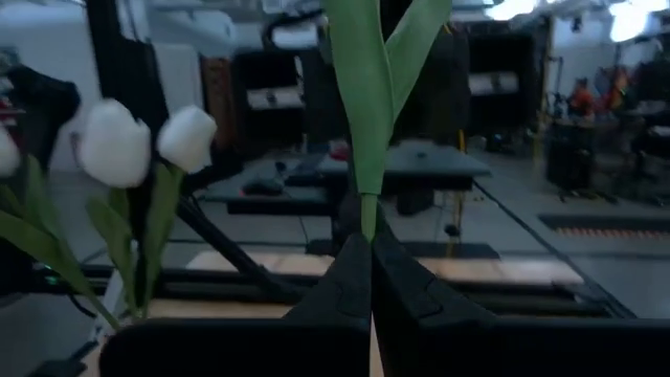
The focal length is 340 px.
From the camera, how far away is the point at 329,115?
0.20m

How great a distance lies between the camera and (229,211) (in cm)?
92.8

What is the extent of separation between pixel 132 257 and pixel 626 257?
311.8 cm

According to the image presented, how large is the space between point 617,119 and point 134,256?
4859 millimetres

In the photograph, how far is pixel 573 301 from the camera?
1.694 feet

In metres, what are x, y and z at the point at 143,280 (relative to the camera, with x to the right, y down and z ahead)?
(-0.155, 0.072, 0.270)

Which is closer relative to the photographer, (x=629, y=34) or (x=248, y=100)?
(x=248, y=100)

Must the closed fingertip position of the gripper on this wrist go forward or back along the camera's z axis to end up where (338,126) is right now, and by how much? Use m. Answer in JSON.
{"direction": "forward", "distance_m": 0.092}

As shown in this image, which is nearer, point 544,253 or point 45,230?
point 45,230

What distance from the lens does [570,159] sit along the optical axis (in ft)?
12.81

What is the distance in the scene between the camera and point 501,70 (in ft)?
0.69

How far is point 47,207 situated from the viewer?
0.750 feet

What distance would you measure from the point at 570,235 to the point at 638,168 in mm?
1793

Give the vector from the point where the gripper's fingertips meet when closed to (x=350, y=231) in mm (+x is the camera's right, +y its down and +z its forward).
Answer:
(7, 43, 393)

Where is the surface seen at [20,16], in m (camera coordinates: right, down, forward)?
(-3.314, -1.808, 3.522)

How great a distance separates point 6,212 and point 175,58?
388.7 cm

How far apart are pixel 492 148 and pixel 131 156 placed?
5.91m

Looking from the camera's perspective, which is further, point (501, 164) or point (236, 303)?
point (501, 164)

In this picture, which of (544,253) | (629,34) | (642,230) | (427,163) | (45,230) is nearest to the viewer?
(45,230)

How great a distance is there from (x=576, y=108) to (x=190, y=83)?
4.69 meters

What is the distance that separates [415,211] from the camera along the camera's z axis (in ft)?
10.87

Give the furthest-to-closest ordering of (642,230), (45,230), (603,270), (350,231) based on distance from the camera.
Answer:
(642,230), (603,270), (350,231), (45,230)

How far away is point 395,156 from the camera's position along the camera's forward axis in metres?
1.03

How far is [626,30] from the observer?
418.5cm

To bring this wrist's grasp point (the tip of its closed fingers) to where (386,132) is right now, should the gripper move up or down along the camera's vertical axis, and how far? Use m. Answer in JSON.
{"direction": "up", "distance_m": 0.039}

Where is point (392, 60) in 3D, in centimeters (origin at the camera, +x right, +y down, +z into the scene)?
(2.1, -5.0, 13.0)

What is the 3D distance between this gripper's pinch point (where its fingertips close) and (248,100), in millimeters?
145
